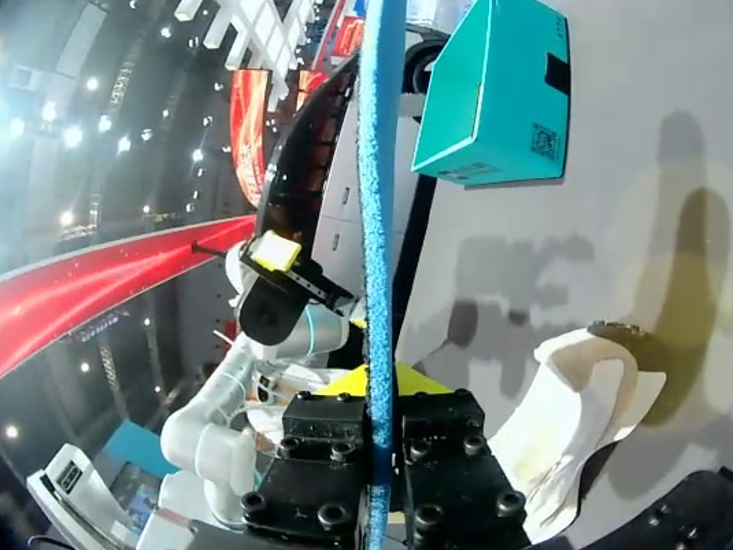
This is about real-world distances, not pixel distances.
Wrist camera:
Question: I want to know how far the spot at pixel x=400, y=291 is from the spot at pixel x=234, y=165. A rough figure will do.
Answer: The vector from the spot at pixel x=400, y=291 to the spot at pixel x=234, y=165 has a length of 519 cm.

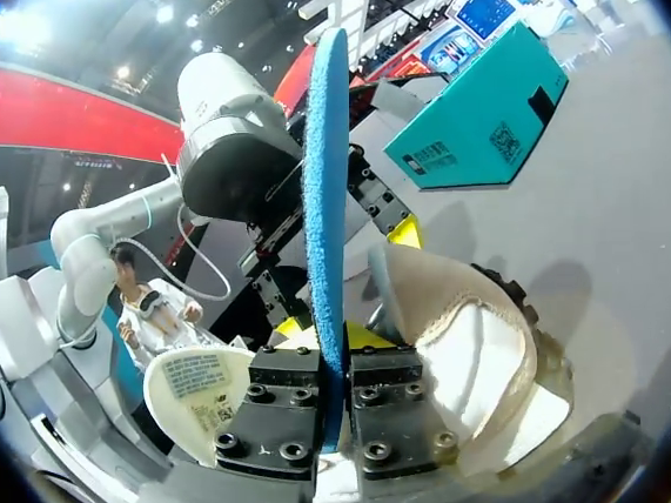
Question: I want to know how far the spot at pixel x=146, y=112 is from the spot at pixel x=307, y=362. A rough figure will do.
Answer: The vector from the spot at pixel x=146, y=112 to the spot at pixel x=307, y=362 has a length of 627 cm.

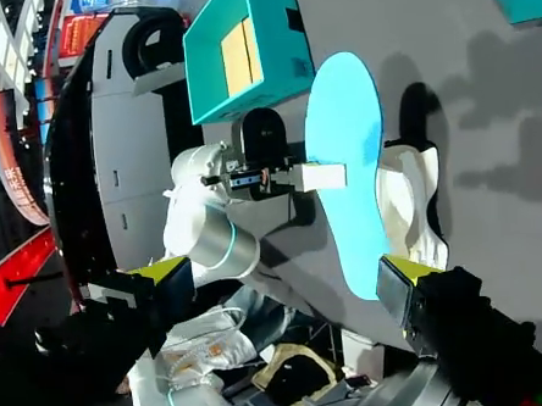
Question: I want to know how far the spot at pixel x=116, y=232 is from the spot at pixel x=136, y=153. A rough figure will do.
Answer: The vector from the spot at pixel x=116, y=232 to the spot at pixel x=136, y=153 has a length of 81 cm.

